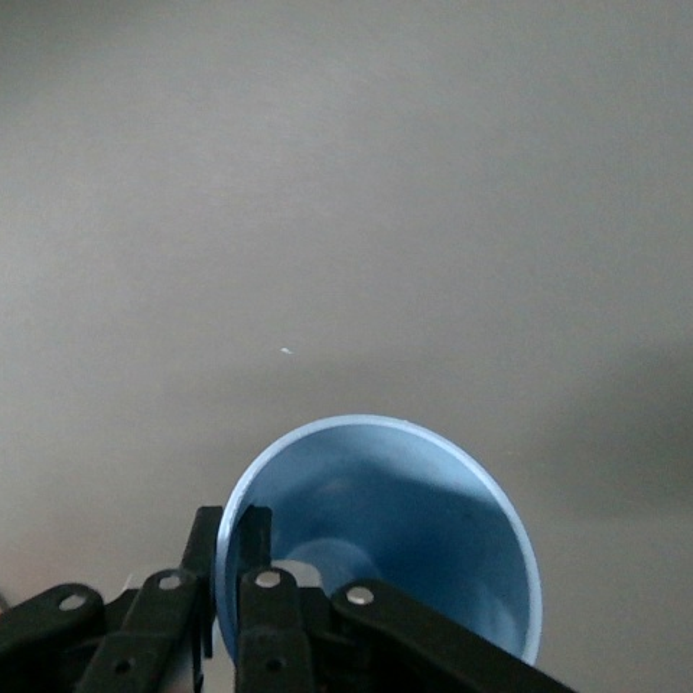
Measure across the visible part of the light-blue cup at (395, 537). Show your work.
Physical size ≈ 7.7 cm
Endpoints: (219, 534), (529, 540)
Size in pixels = √((529 − 219)² + (540 − 534)²) = 310 px
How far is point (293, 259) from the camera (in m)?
0.409
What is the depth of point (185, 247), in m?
0.456
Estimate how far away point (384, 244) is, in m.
0.372
